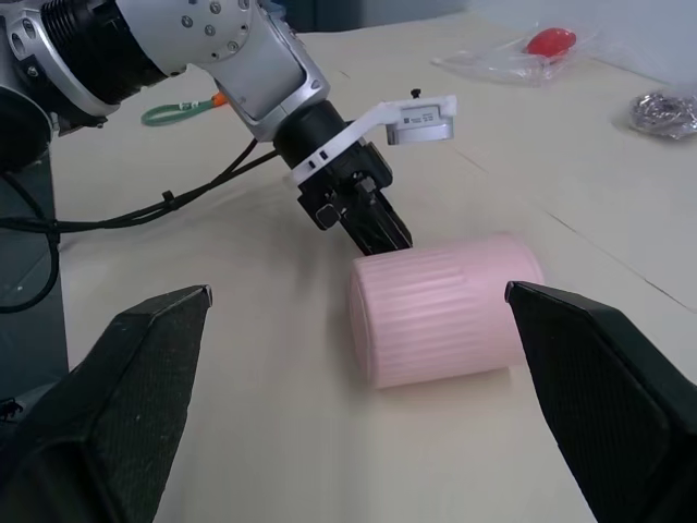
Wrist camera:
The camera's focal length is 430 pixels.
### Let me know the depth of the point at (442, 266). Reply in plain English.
I'd say 9.4 inches.

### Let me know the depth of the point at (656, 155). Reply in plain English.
I'd say 17.9 inches.

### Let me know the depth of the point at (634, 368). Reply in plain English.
I'd say 2.5 inches.

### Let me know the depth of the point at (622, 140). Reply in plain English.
I'd say 18.9 inches.

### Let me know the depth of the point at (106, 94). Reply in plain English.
I'd say 9.6 inches.

